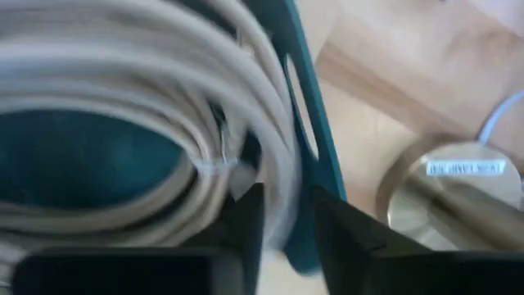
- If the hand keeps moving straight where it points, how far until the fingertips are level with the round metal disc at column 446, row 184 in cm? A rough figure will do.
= 8
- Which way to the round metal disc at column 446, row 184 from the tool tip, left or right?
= right
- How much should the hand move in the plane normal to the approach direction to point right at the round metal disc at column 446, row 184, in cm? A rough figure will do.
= 12 right, 4 down
